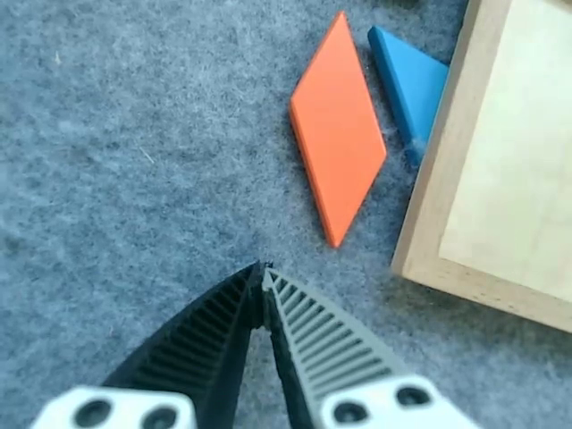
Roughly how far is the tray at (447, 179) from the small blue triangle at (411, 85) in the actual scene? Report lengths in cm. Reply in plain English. Straight-line distance, the tray at (447, 179) to the small blue triangle at (411, 85): 3.3 cm.
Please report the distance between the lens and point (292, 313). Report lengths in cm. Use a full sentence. The distance from the camera to point (292, 313) is 10.0 cm.
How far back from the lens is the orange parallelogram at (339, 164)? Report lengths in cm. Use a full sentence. From the lens, the orange parallelogram at (339, 164) is about 12.6 cm away.
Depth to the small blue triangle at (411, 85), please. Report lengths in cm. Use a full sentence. In this image, the depth of the small blue triangle at (411, 85) is roughly 13.0 cm.
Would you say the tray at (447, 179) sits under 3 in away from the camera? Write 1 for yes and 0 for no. 0
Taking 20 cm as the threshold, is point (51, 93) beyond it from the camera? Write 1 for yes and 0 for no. 0
